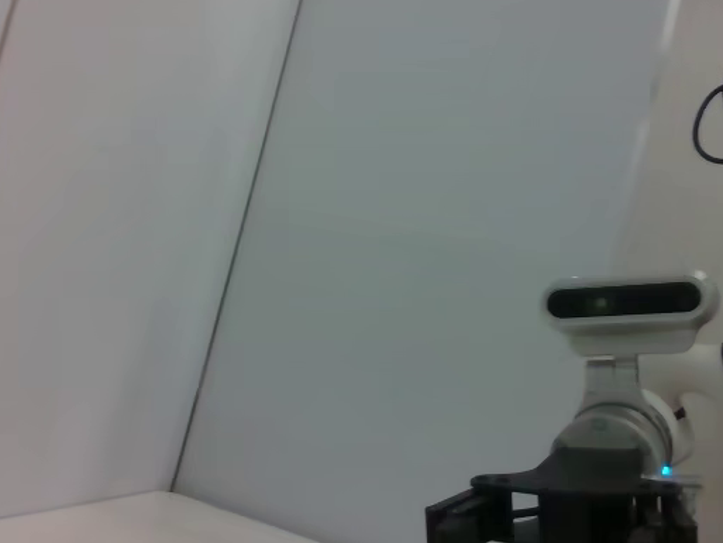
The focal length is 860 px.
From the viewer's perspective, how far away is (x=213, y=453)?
93.5cm

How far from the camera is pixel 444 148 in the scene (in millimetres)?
912

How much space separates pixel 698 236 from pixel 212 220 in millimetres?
1300

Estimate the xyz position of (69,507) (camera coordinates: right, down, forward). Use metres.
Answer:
(-0.263, 0.212, 0.781)

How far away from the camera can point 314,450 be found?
35.53 inches

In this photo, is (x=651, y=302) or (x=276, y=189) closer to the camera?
(x=651, y=302)

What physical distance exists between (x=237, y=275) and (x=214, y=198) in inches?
4.03

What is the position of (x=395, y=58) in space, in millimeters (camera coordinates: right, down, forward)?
(37, -233, 942)

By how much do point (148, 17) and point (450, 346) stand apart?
0.424 metres

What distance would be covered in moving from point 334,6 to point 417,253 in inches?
11.82

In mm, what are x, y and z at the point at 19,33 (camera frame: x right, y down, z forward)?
(-239, -166, 609)

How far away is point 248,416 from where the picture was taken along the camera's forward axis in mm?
930

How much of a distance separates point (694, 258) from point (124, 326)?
140.8 cm

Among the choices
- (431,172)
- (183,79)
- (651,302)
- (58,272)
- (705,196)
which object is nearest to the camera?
(651,302)

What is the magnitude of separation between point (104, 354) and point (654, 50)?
2.013 ft

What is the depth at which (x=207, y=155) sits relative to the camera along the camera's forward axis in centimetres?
86.9

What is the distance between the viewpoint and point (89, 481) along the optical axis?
0.801 m

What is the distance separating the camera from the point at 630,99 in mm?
870

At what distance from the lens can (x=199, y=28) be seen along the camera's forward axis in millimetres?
809

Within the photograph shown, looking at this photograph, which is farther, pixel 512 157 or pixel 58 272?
pixel 512 157

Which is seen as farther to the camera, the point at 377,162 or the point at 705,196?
the point at 705,196

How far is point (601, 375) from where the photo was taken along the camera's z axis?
0.495 metres

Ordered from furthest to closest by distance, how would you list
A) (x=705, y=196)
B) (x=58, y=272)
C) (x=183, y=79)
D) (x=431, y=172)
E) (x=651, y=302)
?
(x=705, y=196) → (x=431, y=172) → (x=183, y=79) → (x=58, y=272) → (x=651, y=302)
